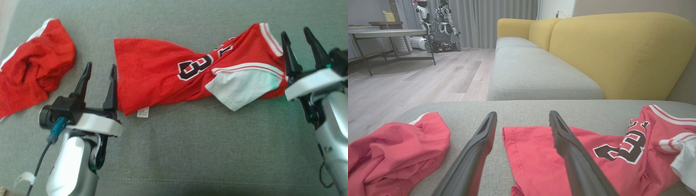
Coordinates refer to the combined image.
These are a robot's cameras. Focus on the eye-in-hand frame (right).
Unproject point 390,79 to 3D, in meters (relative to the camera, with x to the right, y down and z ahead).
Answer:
(-1.433, -0.264, 1.383)

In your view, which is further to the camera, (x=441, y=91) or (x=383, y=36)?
(x=383, y=36)

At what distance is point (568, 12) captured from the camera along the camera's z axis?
168.0cm

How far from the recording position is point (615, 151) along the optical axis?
0.216 m

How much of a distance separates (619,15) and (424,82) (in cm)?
168.8

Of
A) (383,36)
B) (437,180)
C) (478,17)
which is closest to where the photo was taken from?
(437,180)

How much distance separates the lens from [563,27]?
3.914 ft

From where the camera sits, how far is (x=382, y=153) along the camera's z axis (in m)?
0.153

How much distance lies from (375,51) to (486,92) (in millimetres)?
1944

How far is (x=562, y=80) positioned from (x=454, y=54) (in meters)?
2.590

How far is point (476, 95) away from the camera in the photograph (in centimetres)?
120.7

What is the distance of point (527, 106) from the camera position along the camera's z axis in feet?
1.252

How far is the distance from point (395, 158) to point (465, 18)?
12.490ft

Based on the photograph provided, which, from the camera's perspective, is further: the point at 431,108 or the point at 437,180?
the point at 431,108

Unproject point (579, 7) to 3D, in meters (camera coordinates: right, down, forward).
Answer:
(0.655, -1.101, 1.481)

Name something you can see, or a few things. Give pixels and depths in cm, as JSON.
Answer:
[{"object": "crumpled garment", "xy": [396, 147], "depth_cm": 16.2}]

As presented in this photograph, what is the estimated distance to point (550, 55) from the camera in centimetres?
112.1

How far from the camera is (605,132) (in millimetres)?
282
